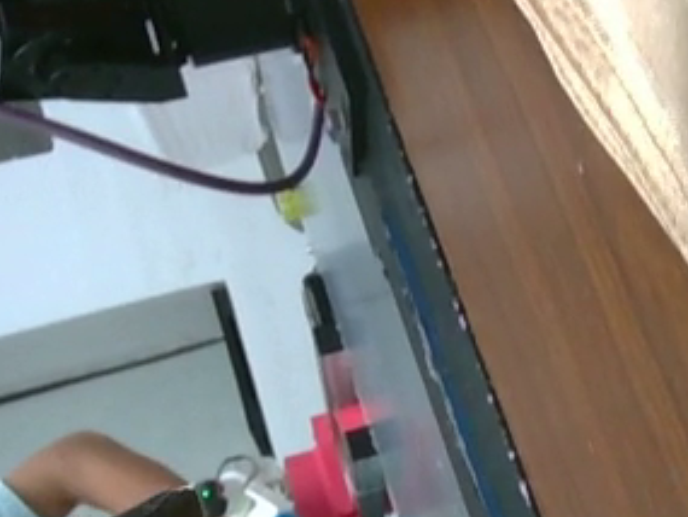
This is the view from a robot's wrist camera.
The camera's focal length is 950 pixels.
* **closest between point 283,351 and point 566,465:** Point 566,465
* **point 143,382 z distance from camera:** 277 cm
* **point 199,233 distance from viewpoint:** 272 cm
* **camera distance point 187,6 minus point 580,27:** 30 cm
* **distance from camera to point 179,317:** 276 cm
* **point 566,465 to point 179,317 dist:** 255 cm
